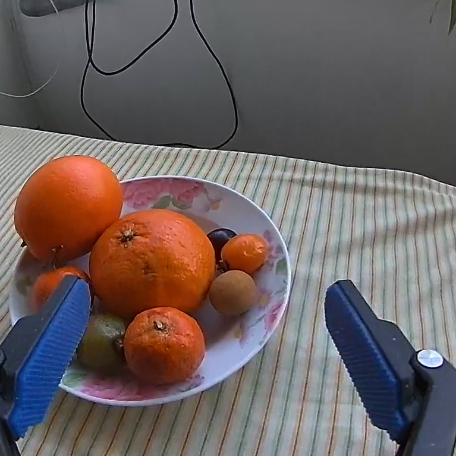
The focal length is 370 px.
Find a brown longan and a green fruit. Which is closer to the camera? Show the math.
Brown longan: pixel (231, 293), depth ≈ 18.9 cm
Green fruit: pixel (100, 337), depth ≈ 16.8 cm
Depths: 16.8 < 18.9
Closer to the camera: green fruit
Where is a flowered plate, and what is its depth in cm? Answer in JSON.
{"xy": [249, 346], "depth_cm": 16.9}
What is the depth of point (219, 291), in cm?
19.1
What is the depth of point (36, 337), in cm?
7.8
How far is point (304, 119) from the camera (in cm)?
52.3
